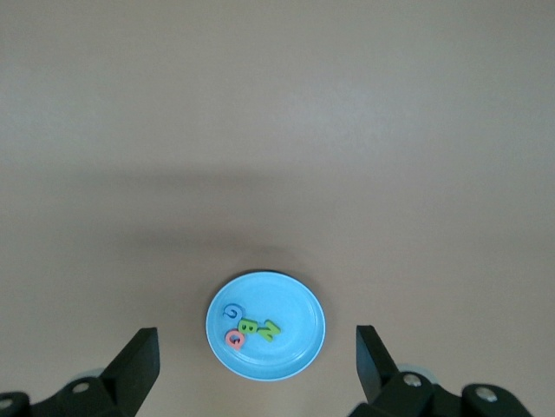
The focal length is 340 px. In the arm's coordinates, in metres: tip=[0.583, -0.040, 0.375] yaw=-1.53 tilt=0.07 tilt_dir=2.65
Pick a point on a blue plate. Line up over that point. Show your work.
Blue plate: at (264, 317)
Where the gripper would land: (279, 204)
Error right in the image ≈ -0.027 m
Error up in the image ≈ -0.193 m
Image right, in the arm's axes = (cos(yaw), sin(yaw)) = (cos(-1.53), sin(-1.53)) = (0.041, -0.999)
Image up, in the arm's axes = (-sin(yaw), cos(yaw)) = (0.999, 0.041)
Move = error right * image right + error up * image up = -0.027 * (0.041, -0.999) + (-0.193) * (0.999, 0.041) = (-0.194, 0.019) m
New position = tip + move = (0.583, -0.040) + (-0.194, 0.019) = (0.389, -0.021) m
Distance to move = sqrt((-0.194)^2 + 0.019^2) = 0.195 m
Lined up before the move (within 0.02 m)? 0.195 >= 0.02, so no
